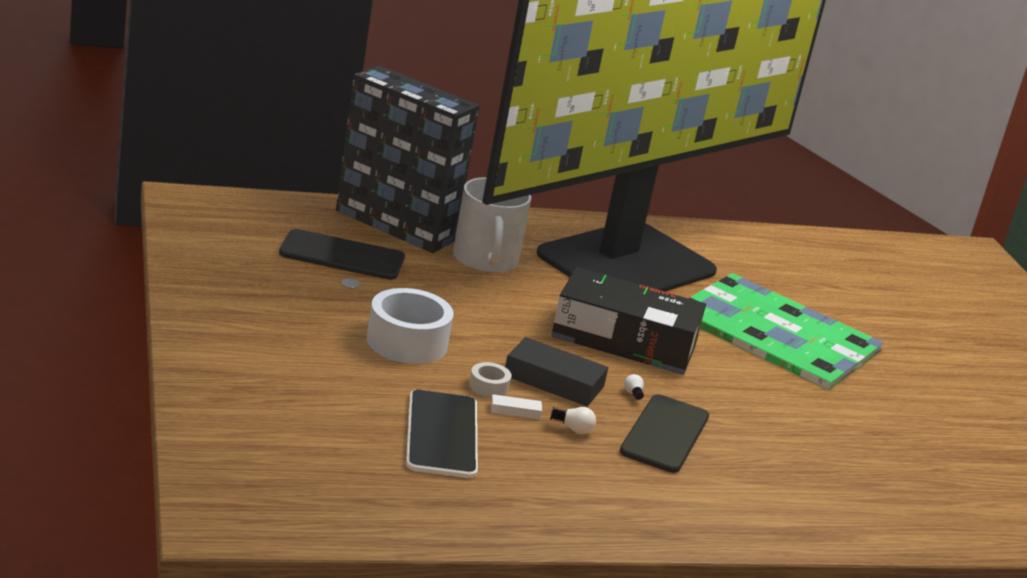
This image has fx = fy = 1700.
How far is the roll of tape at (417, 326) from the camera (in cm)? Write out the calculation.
Physical size ~ 9.7 cm
Endpoints: (369, 319), (450, 332)
Size in the image = sqrt((450 - 369)**2 + (332 - 319)**2) = 82 px
Distance = focal length * physical size / size in the image = 1700 * 9.7 / 82 = 201.1 cm
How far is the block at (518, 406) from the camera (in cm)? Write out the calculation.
Physical size ~ 5.9 cm
Endpoints: (491, 403), (541, 410)
Size in the image = sqrt((541 - 491)**2 + (410 - 403)**2) = 50 px
Distance = focal length * physical size / size in the image = 1700 * 5.9 / 50 = 200.6 cm
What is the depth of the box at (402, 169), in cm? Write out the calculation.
Physical size ~ 21.3 cm
Endpoints: (391, 234), (418, 81)
Size in the image = sqrt((418 - 391)**2 + (234 - 81)**2) = 155 px
Distance = focal length * physical size / size in the image = 1700 * 21.3 / 155 = 233.6 cm
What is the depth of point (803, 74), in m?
2.441
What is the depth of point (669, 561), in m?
1.756
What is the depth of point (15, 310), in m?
3.565
